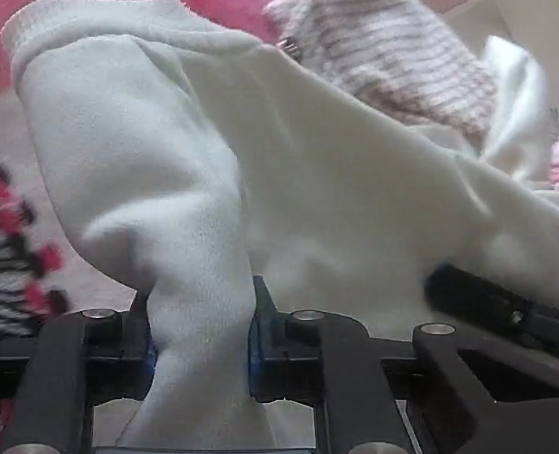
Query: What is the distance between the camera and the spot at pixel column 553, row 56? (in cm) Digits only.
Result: 119.5
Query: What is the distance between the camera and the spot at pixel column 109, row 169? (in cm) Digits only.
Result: 13.1
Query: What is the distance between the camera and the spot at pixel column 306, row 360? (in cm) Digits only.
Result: 10.4
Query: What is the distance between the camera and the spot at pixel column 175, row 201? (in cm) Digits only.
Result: 13.0
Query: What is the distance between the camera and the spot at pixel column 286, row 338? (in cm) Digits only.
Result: 11.0
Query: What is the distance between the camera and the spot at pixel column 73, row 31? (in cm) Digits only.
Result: 14.2
